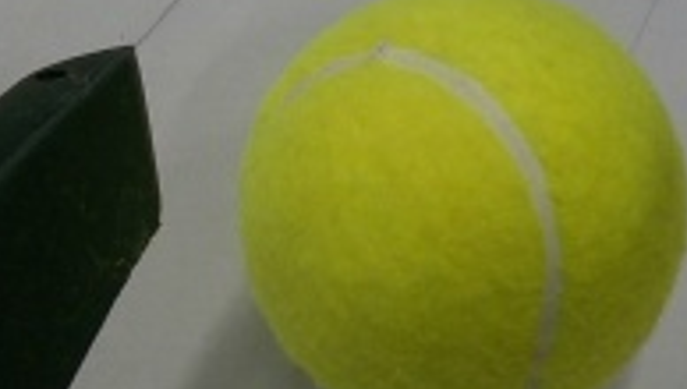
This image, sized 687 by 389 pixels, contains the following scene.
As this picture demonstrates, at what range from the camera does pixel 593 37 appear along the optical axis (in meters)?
0.098

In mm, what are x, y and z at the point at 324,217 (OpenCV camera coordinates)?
(-2, 3, 91)

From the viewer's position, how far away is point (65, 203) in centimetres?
7.9

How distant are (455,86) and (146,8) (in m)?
0.096

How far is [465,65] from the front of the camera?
8.9 centimetres

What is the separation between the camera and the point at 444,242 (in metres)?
0.085

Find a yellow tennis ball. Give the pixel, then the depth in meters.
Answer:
[469, 206], 0.085 meters

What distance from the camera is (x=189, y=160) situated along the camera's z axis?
0.494ft

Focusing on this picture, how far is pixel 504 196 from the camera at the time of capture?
8.5 cm

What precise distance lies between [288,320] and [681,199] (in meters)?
0.054

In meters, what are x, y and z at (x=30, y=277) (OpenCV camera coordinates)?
(-0.028, 0.007, 0.074)

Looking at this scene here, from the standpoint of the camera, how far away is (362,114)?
0.090 m

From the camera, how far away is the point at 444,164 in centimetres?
8.5

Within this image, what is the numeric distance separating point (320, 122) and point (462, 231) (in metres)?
0.022

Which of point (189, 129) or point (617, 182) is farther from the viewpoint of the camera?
point (189, 129)

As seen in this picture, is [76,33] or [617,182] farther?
[76,33]

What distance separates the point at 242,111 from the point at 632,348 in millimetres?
89
